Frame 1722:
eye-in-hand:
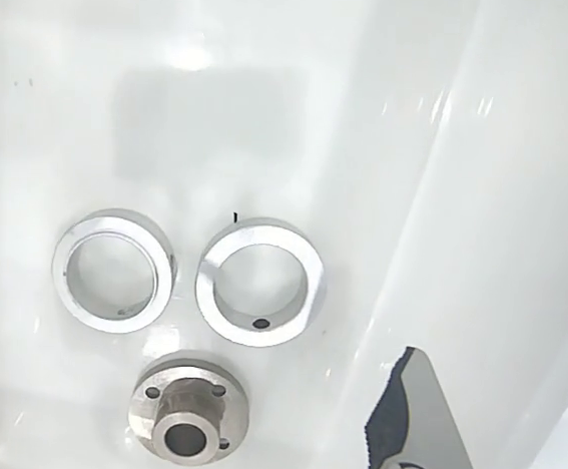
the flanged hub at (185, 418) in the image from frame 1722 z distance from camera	189mm.
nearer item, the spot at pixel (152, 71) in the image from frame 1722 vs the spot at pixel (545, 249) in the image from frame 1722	The spot at pixel (152, 71) in the image from frame 1722.
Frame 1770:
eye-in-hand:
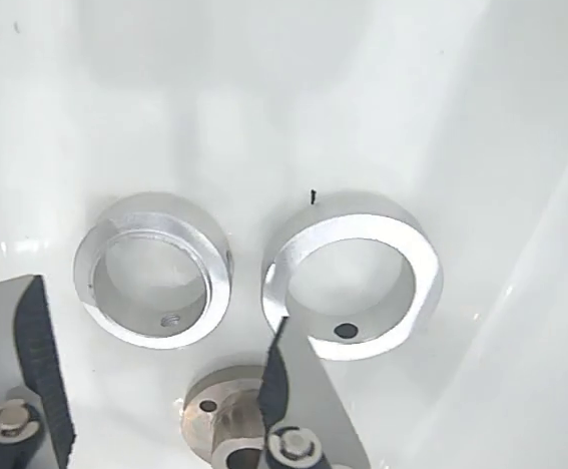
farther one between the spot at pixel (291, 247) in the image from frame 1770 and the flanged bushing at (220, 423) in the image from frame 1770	The flanged bushing at (220, 423) in the image from frame 1770.
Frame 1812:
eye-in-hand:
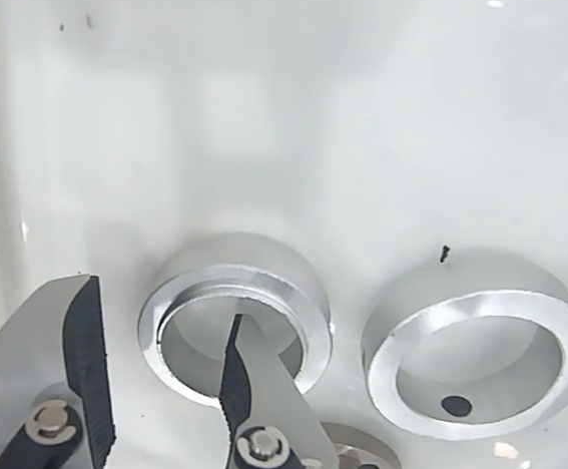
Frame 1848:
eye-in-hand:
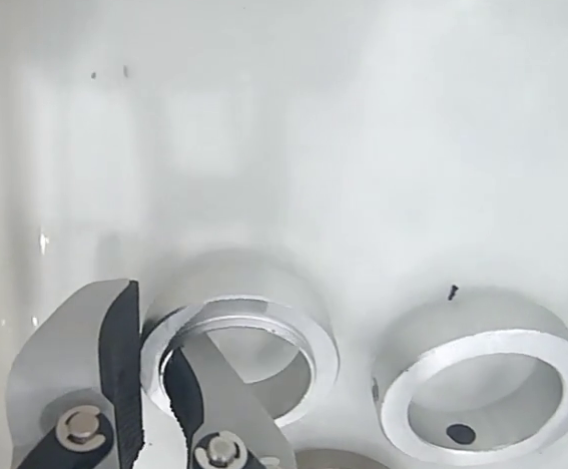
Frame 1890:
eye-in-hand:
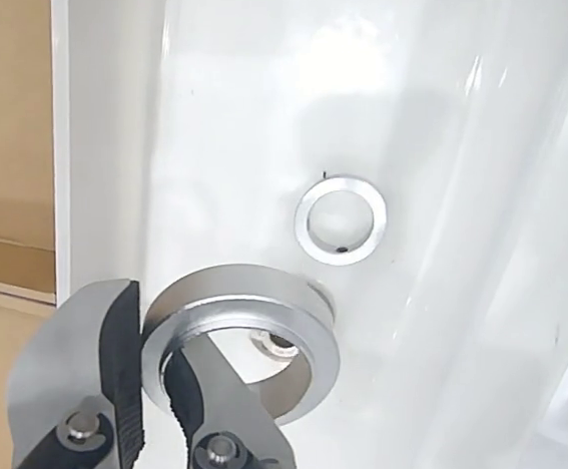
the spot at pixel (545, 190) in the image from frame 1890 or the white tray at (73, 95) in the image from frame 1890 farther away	The spot at pixel (545, 190) in the image from frame 1890.
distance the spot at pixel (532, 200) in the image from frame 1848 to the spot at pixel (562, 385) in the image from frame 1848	45mm.
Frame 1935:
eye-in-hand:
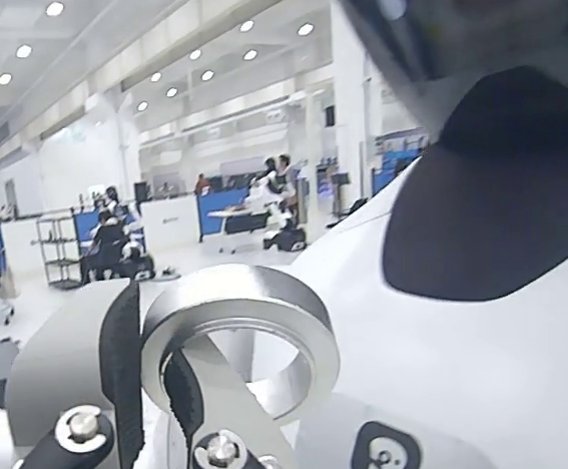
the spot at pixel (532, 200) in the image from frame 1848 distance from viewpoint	123mm.
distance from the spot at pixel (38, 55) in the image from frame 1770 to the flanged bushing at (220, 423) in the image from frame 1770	133mm.
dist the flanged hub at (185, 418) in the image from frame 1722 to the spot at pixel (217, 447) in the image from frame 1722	20mm.
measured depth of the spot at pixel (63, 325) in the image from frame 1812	91mm.
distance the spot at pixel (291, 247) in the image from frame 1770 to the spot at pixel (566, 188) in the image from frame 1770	77mm.
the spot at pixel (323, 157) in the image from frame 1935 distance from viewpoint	7194mm.
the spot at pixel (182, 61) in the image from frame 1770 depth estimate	132mm.
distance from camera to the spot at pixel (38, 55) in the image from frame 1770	127mm.
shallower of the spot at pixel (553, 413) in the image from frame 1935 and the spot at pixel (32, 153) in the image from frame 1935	The spot at pixel (553, 413) in the image from frame 1935.
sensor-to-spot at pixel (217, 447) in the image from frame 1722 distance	194mm.
